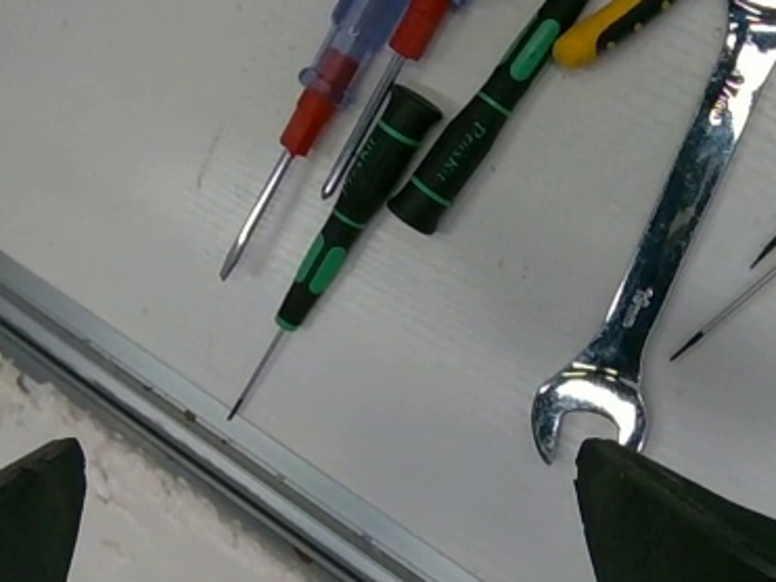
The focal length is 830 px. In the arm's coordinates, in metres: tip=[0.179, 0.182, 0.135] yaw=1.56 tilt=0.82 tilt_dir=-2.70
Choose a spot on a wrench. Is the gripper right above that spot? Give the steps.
Wrench: at (774, 3)
Where the gripper would land: (513, 351)
Gap right in the picture ≈ 0.075 m
Gap up in the picture ≈ 0.105 m
Picture right, in the arm's axes = (cos(yaw), sin(yaw)) = (cos(1.56), sin(1.56)) = (0.011, 1.000)
Picture up, in the arm's axes = (-sin(yaw), cos(yaw)) = (-1.000, 0.011)
Move = gap right × picture right + gap up × picture up = 0.075 × (0.011, 1.000) + 0.105 × (-1.000, 0.011) = (-0.104, 0.076) m
Target = tip + move = (0.179, 0.182) + (-0.104, 0.076) = (0.075, 0.258) m
Distance to move = √((-0.104)² + 0.076²) = 0.129 m
Lined up (within 0.02 m)? 0.129 ≥ 0.02, so no
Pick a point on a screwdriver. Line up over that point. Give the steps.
Screwdriver: at (406, 118)
Where the gripper would land: (513, 351)
Gap right in the picture ≈ -0.033 m
Gap up in the picture ≈ 0.078 m
Picture right, in the arm's axes = (cos(yaw), sin(yaw)) = (cos(1.56), sin(1.56)) = (0.011, 1.000)
Picture up, in the arm's axes = (-sin(yaw), cos(yaw)) = (-1.000, 0.011)
Move = gap right × picture right + gap up × picture up = -0.033 × (0.011, 1.000) + 0.078 × (-1.000, 0.011) = (-0.078, -0.032) m
Target = tip + move = (0.179, 0.182) + (-0.078, -0.032) = (0.101, 0.150) m
Distance to move = √((-0.078)² + (-0.032)²) = 0.084 m
Lined up before moving (within 0.02 m)? 0.084 ≥ 0.02, so no
